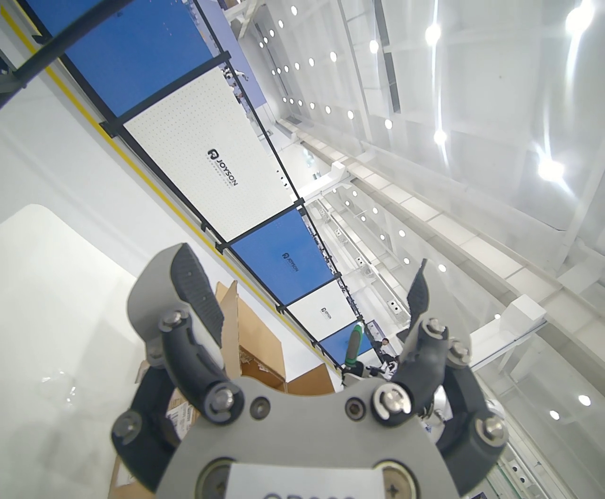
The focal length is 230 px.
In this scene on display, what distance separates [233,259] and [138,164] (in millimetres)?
1460

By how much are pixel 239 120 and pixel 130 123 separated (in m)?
0.94

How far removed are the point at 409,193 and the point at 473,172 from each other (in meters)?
2.46

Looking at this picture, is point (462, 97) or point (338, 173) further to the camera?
point (338, 173)

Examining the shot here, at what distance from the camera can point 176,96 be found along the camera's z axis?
1838 millimetres

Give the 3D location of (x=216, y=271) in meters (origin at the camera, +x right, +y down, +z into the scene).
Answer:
(-0.977, 0.227, 2.392)

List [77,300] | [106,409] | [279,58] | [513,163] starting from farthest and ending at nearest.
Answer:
[279,58], [513,163], [77,300], [106,409]

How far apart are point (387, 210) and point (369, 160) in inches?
88.63

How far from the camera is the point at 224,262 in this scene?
271.2 cm

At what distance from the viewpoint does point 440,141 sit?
20.917 feet

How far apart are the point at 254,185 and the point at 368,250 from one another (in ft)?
26.37

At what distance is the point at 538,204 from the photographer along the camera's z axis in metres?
5.15

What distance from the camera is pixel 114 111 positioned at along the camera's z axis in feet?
5.82

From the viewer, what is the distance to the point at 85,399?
12.10 inches

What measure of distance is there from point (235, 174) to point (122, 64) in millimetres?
1195

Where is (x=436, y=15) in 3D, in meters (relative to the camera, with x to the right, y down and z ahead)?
(2.825, -5.151, 4.465)

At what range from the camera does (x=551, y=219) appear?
5.06 m

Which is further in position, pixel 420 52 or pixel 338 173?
pixel 338 173

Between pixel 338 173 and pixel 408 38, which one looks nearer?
pixel 408 38

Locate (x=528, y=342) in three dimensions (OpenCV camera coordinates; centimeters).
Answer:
(637.0, 269.3, 606.9)

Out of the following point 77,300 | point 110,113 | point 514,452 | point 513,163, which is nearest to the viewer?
point 77,300

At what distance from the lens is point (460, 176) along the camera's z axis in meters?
6.58

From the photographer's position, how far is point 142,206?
5.833 feet
